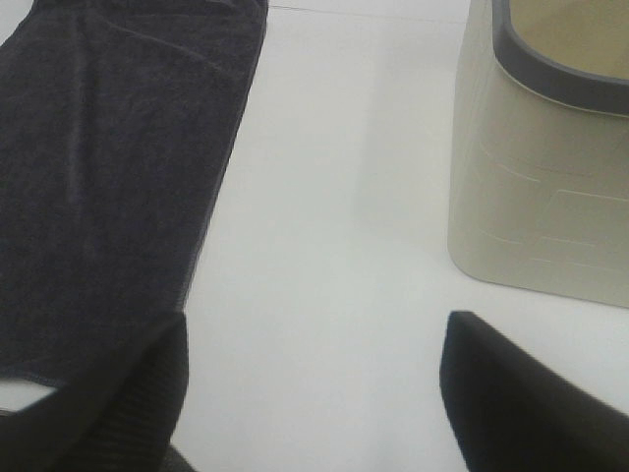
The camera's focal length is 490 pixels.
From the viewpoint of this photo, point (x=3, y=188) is 43.0 cm away.
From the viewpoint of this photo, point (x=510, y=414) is 8.6 cm away.
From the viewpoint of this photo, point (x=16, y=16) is 58.5 cm away.
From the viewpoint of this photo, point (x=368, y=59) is 57.8 cm away.
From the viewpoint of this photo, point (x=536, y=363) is 9.1 cm away.
